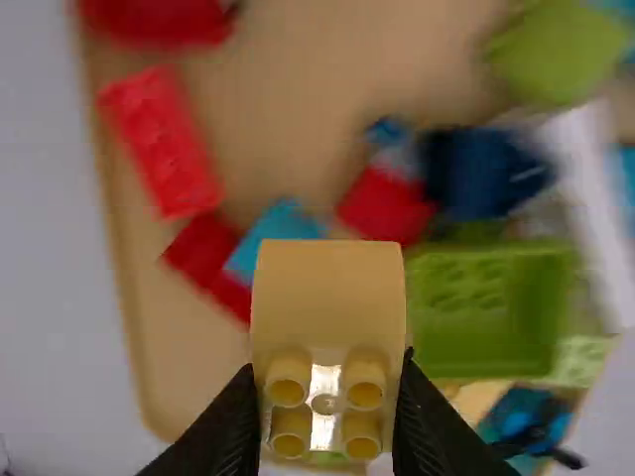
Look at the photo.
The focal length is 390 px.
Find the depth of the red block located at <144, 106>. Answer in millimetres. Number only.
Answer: 171
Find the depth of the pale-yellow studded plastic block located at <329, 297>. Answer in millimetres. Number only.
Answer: 81
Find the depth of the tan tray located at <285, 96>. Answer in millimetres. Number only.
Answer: 174
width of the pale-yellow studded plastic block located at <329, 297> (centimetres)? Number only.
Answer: 3.1
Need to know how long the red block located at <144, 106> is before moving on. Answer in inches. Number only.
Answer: 2.6
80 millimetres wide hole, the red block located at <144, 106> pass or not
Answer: yes
